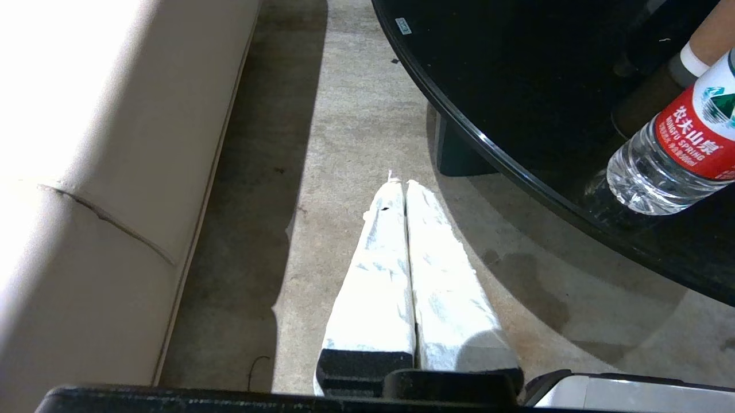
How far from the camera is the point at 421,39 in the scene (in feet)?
1.24

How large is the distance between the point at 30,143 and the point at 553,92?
18.86 inches

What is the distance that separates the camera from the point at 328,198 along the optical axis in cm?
78.1

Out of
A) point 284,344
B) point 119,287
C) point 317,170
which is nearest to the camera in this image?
point 119,287

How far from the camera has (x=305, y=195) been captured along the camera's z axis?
2.564ft

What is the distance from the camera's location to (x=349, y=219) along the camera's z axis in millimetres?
762

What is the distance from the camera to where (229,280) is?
69.9cm

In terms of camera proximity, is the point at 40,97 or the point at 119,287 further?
the point at 119,287

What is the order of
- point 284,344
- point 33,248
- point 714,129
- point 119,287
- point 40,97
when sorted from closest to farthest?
point 714,129 < point 33,248 < point 40,97 < point 119,287 < point 284,344

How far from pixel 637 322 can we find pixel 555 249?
0.19 m

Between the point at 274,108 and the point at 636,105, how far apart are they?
0.72 meters

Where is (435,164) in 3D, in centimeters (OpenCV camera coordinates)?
(15.1, -10.8, 82.4)

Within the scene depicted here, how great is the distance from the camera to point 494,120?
0.34 m

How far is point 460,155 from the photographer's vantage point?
73.9cm

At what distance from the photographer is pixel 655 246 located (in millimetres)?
292

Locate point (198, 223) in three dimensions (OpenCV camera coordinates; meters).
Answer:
(-0.261, 0.016, 0.577)

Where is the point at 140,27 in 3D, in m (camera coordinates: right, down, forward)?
(-0.243, -0.200, 0.396)

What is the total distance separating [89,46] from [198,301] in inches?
17.85

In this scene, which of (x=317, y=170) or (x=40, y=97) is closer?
(x=40, y=97)

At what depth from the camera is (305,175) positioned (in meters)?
0.80

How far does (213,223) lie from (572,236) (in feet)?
2.39

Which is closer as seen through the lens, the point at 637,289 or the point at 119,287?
the point at 119,287

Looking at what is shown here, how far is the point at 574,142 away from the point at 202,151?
49.9 cm
